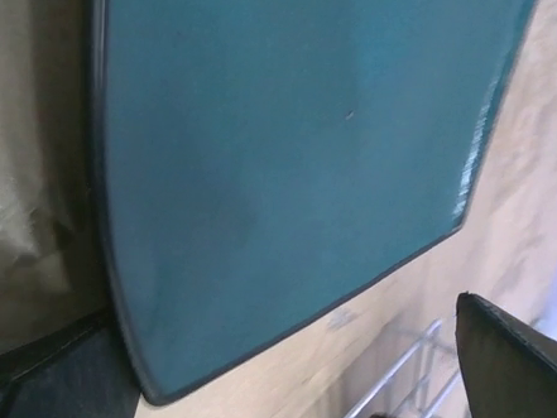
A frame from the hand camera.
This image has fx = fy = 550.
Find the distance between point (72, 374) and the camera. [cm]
about 10.6cm

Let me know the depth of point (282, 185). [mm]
about 160mm

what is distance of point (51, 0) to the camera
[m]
about 0.103m

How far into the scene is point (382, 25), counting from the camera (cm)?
about 16.2cm

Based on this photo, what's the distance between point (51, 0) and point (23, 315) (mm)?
about 69mm

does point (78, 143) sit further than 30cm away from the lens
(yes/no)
no

